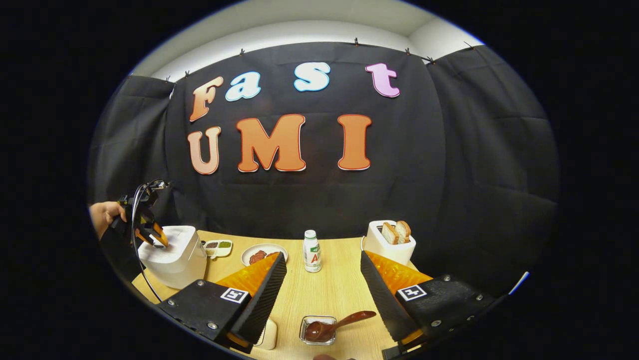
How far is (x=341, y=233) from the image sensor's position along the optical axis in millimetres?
821

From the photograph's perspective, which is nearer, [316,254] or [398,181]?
[316,254]

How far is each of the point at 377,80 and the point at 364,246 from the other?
898mm

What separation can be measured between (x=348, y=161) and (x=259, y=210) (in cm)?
53.6

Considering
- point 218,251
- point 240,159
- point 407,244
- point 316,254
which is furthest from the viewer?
point 240,159

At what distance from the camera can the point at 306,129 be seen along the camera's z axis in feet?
2.27

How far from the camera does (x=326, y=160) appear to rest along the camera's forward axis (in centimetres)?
72.7

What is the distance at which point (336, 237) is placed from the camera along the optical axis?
82.9cm

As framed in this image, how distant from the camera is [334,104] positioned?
2.164 ft

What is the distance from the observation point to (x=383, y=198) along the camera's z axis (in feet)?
2.51

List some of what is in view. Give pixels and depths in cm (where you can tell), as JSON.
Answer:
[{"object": "small sauce dish", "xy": [217, 246], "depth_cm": 61.9}, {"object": "small clear square dish", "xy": [309, 339]}, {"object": "wooden table", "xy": [324, 295], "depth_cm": 37.6}, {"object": "pale block", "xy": [269, 335]}, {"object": "small bottle", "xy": [312, 251], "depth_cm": 46.6}, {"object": "cooker", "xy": [174, 257]}]

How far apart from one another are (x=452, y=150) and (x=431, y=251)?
691mm

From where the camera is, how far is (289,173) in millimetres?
746

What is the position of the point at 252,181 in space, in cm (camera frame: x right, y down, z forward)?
(-34.4, -1.0, 75.7)

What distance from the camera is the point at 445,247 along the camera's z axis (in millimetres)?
629

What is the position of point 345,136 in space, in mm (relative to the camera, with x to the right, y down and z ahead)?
(115, -242, 699)

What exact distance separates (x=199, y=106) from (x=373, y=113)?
981 mm

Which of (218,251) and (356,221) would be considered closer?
(218,251)
